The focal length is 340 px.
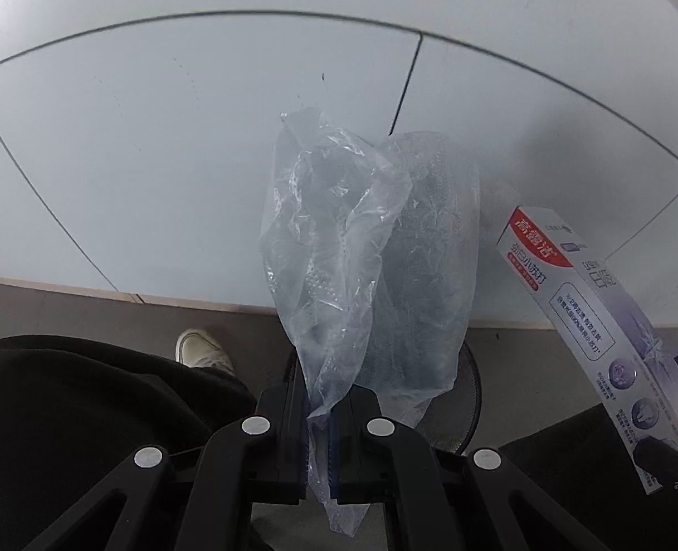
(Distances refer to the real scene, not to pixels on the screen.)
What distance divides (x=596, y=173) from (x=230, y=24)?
321mm

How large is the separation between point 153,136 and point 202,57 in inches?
3.61

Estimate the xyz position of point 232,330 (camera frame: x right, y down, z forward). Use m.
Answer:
(-0.184, 0.095, 0.570)

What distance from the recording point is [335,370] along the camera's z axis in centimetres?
9.3

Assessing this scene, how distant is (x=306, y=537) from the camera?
1.473 ft

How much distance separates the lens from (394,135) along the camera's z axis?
218 mm

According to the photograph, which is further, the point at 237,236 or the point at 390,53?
the point at 237,236

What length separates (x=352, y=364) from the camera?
0.310 ft

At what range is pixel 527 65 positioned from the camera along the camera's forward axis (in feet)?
0.558

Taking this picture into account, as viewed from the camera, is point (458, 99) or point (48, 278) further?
point (48, 278)

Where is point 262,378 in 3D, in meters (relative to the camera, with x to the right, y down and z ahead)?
(-0.126, 0.171, 0.543)

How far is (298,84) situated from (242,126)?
0.192 feet

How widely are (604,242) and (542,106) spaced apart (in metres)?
0.247

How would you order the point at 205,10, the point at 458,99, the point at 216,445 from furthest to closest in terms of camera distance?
the point at 458,99 → the point at 205,10 → the point at 216,445

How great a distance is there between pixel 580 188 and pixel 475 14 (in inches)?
8.05

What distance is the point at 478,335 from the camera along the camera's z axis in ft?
2.042

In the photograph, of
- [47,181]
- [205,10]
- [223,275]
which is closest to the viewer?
[205,10]

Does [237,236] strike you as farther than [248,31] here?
Yes

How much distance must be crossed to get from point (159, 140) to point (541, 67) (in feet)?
0.973

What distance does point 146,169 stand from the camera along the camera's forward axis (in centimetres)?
27.0

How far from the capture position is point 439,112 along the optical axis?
8.59 inches

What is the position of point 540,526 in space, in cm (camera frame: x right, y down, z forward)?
(4.1, 4.8, 4.5)

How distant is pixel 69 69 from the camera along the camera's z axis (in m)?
0.162
